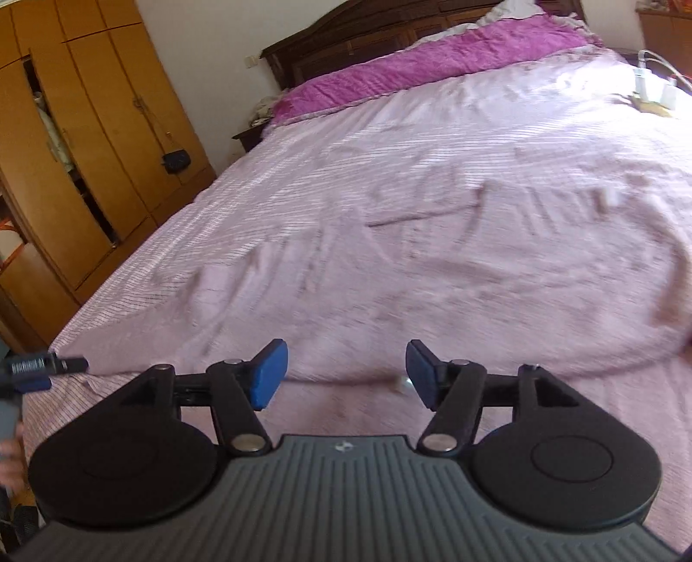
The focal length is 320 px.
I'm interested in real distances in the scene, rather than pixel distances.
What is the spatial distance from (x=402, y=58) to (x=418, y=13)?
0.605 meters

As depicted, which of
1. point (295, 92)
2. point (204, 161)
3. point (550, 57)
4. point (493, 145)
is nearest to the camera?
point (493, 145)

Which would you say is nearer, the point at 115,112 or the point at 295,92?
the point at 295,92

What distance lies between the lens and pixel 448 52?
1.150 m

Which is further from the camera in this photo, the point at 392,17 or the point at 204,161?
the point at 204,161

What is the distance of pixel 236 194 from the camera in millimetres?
725

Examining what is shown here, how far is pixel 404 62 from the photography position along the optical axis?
3.934 ft

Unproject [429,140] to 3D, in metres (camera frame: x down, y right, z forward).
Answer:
(-0.229, 0.149, 0.522)

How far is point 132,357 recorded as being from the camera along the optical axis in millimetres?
318

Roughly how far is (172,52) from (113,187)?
1244 mm

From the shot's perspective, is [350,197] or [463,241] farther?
[350,197]

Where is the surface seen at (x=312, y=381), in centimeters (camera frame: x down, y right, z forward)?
(7.4, -2.2, 20.8)

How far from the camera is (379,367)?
0.191 m

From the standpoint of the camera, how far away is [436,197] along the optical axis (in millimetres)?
352

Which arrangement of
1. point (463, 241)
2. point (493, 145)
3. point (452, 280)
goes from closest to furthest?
point (452, 280) → point (463, 241) → point (493, 145)

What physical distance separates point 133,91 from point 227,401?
8.727ft

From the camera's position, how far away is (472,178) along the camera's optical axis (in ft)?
1.164

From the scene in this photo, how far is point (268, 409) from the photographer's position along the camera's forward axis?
0.665 feet

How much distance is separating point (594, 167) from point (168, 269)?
2.119ft

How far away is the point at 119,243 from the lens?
1.713 m

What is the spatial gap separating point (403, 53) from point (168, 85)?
195.6 centimetres

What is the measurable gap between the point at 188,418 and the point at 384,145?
550mm

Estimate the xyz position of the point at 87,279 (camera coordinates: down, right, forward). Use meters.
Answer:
(0.052, -1.544, 1.492)
